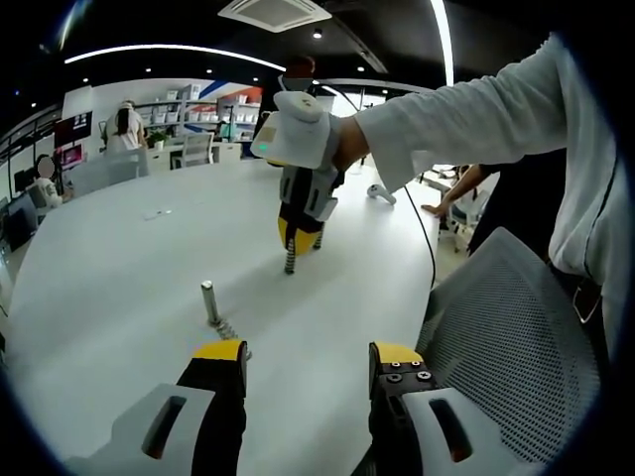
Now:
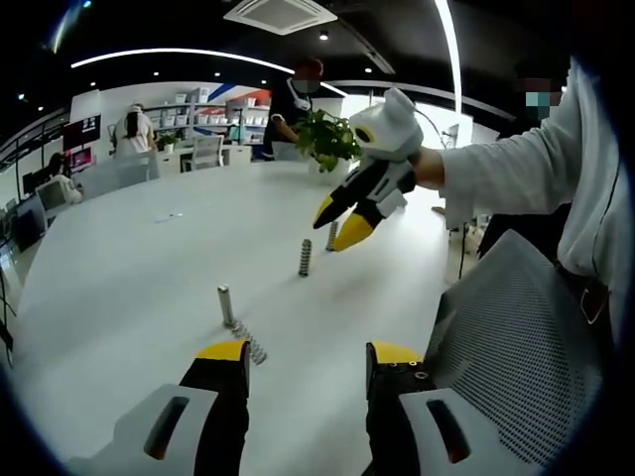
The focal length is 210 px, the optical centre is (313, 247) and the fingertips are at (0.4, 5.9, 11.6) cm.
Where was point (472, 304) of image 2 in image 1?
[462, 303]
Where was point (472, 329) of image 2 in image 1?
[462, 328]
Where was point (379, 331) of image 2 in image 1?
[369, 330]
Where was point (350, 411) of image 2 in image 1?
[348, 408]
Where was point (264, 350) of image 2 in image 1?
[248, 348]
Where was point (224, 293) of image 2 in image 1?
[208, 290]
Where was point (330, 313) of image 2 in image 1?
[319, 312]
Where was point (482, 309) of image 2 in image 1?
[472, 308]
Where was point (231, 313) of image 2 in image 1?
[216, 311]
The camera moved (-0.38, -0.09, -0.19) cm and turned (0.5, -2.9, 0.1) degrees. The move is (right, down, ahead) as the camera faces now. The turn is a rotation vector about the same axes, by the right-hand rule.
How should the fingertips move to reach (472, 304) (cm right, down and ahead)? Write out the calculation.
Same point in image 1: (462, 303)
Lens distortion: too large to triangulate
Depth by eye ≈ 23.0 cm
Right of the camera ≈ 22.9 cm
Down from the camera ≈ 8.3 cm
From the fingertips = (right, down, depth) − fingertips = (22.9, 8.3, 23.0) − (0.4, 5.9, 11.6) = (22.5, 2.4, 11.4) cm
If I closed now, would that point be between the fingertips? no
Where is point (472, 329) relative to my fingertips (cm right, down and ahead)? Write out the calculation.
Same point in image 1: (462, 328)
Lens distortion: too large to triangulate
Depth by eye ≈ 19.8 cm
Right of the camera ≈ 20.5 cm
Down from the camera ≈ 10.6 cm
From the fingertips = (right, down, depth) − fingertips = (20.5, 10.6, 19.8) − (0.4, 5.9, 11.6) = (20.1, 4.7, 8.2) cm
If I closed now, would that point be between the fingertips? no
